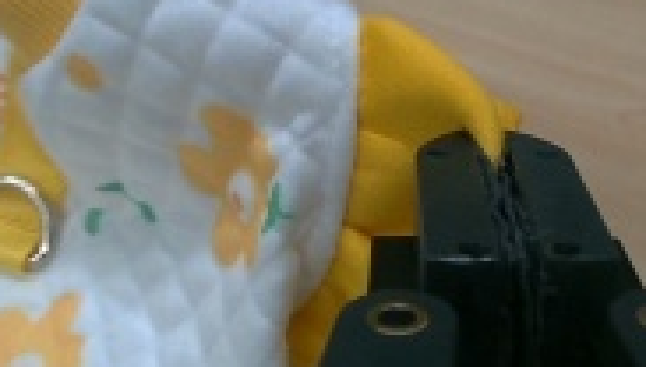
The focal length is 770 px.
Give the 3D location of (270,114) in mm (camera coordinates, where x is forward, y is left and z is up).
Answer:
(126, 8, 11)

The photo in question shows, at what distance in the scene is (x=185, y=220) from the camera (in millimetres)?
154

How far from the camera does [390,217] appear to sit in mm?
127

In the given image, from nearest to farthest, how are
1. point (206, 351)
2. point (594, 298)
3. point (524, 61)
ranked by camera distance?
point (594, 298) → point (206, 351) → point (524, 61)

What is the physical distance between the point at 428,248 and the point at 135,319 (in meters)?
0.105

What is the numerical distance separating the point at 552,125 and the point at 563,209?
0.161 m

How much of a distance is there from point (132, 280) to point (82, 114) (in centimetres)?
3.9

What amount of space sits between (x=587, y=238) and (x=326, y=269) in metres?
0.059

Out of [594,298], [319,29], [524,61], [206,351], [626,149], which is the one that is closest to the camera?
[594,298]

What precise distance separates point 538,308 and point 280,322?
5.5 centimetres

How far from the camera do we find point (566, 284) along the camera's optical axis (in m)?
0.075

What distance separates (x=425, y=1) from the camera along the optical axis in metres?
0.288

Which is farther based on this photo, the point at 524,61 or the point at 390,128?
the point at 524,61

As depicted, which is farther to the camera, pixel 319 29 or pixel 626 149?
pixel 626 149

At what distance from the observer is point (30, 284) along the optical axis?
17.9cm

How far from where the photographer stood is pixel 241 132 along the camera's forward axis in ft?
0.433

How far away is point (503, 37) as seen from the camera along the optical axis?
268 mm

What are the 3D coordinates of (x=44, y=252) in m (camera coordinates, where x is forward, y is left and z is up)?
(0.179, 0.061, -0.015)

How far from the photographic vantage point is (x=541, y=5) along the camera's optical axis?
0.278m

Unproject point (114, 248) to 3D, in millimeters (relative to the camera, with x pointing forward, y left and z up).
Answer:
(172, 44, -14)

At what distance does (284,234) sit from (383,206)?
0.017 meters

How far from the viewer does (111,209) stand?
0.555 ft

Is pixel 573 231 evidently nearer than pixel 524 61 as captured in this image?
Yes
